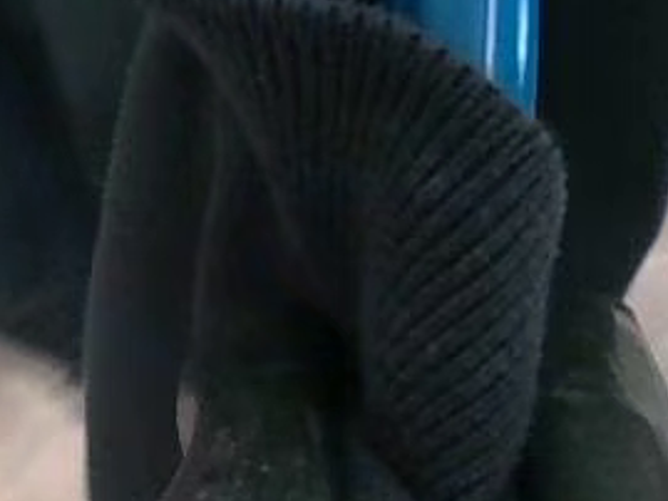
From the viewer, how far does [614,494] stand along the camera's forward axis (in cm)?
6.0

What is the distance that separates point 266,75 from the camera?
0.061 metres

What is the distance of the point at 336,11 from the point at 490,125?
0.011m

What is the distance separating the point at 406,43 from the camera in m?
0.057

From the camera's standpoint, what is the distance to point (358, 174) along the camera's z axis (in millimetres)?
63

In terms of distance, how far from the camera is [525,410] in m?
0.063

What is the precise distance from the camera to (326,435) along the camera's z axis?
64mm

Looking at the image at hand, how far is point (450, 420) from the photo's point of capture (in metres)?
0.061

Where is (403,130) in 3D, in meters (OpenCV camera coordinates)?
(0.004, -0.007, 0.059)

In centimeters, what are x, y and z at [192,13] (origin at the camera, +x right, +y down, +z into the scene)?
(-0.8, -1.4, 6.0)

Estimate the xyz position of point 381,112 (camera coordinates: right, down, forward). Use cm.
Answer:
(0.3, -0.8, 6.0)

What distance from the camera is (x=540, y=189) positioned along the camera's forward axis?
0.196 feet

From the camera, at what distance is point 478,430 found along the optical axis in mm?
61
